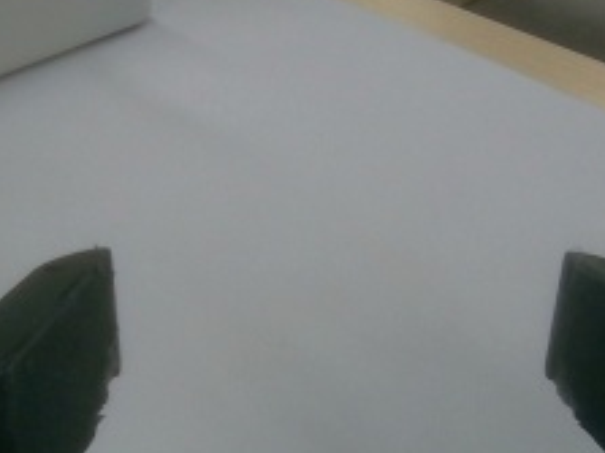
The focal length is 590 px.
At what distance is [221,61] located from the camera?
0.385m

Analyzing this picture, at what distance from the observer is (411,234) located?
0.915 feet

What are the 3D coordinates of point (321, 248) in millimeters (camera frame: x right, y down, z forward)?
(8, 10, 270)

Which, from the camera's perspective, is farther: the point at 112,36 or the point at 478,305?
the point at 112,36

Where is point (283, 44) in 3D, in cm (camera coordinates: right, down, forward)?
(-1.3, -12.3, 40.4)

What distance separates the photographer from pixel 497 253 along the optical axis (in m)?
0.271

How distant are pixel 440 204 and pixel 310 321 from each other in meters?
0.097

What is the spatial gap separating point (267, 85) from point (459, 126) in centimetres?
11.8

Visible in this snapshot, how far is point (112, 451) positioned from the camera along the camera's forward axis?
7.86 inches

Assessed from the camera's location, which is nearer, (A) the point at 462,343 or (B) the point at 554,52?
(A) the point at 462,343

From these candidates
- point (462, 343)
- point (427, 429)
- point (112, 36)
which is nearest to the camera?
point (427, 429)

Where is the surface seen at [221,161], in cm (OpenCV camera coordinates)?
(-4.3, -3.4, 31.2)

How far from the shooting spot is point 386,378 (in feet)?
0.735

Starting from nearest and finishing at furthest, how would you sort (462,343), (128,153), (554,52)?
(462,343) → (128,153) → (554,52)

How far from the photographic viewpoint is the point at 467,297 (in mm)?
253

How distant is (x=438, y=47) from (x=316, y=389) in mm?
276

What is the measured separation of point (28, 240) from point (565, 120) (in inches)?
11.72

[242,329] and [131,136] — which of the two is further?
[131,136]

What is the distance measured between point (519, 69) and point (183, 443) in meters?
0.352

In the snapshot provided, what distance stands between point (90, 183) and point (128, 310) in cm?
8.7

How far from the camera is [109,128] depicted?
0.329m

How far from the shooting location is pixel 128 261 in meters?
0.261

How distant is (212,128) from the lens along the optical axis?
333 mm
